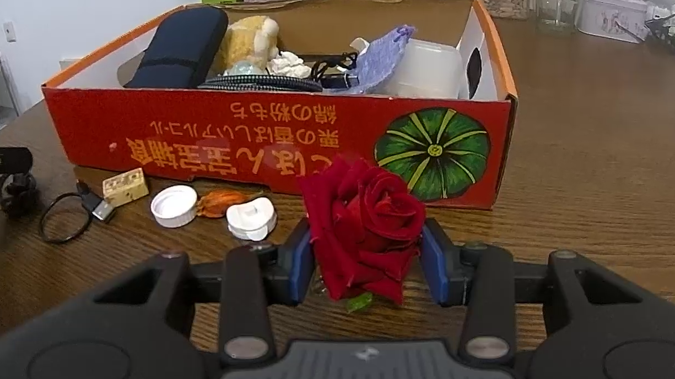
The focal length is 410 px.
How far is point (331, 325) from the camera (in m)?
0.17
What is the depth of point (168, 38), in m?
0.32
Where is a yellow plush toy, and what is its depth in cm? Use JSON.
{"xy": [250, 40], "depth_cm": 35.1}
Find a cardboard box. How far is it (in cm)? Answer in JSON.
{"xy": [449, 147], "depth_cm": 20.6}
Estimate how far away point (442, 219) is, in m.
0.22
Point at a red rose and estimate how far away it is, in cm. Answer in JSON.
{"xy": [366, 221], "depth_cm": 12.4}
